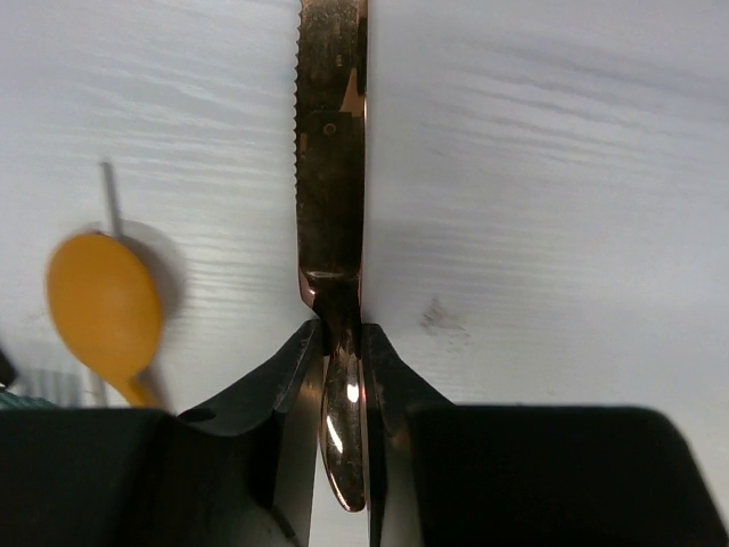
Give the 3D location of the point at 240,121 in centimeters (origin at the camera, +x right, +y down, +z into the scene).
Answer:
(-3.1, -4.2, 11.6)

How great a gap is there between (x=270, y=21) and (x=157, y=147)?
0.144 ft

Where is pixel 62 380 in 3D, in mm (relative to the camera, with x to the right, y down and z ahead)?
(-103, 34, 152)

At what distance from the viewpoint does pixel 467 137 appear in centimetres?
12.1

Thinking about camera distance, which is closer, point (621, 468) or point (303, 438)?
point (621, 468)

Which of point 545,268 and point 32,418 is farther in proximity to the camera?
point 545,268

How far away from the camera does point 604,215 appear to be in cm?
13.4

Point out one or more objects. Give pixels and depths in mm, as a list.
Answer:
- dark copper-coloured knife [330, 137]: 113 mm
- orange spoon [105, 303]: 130 mm

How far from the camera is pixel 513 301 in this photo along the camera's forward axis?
14.6 cm

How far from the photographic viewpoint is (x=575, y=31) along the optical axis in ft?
0.360

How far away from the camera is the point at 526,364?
15.9 centimetres

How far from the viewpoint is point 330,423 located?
143mm

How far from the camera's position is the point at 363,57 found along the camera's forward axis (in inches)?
4.21

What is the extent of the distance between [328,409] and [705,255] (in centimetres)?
13.1

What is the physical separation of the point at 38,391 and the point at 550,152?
184 mm

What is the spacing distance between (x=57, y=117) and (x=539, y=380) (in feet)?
0.562

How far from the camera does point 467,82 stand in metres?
0.114

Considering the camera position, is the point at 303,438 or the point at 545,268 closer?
the point at 303,438
